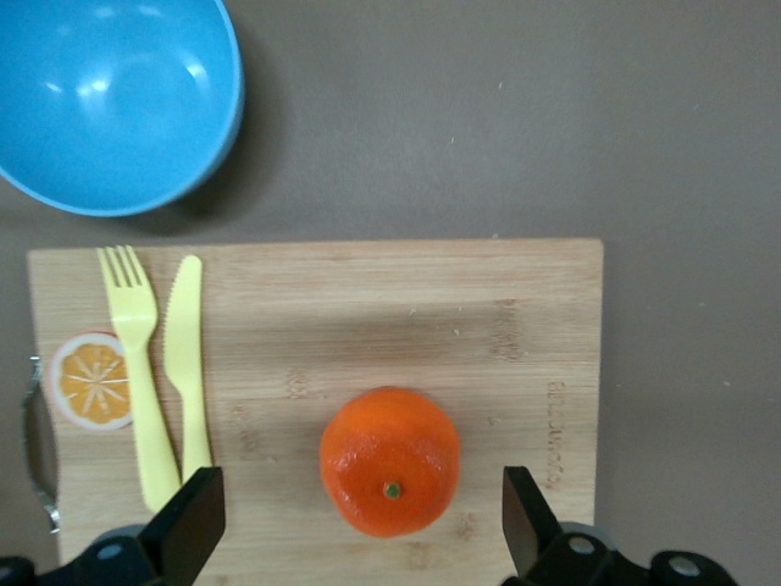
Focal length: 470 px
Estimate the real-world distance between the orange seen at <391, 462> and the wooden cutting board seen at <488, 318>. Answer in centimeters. 10.0 centimeters
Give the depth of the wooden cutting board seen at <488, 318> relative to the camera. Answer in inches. 10.8 inches, roughly.
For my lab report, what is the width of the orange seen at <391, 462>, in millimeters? About 71 millimeters across.
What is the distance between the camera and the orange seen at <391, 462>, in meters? The orange seen at <391, 462> sits about 0.227 meters away.
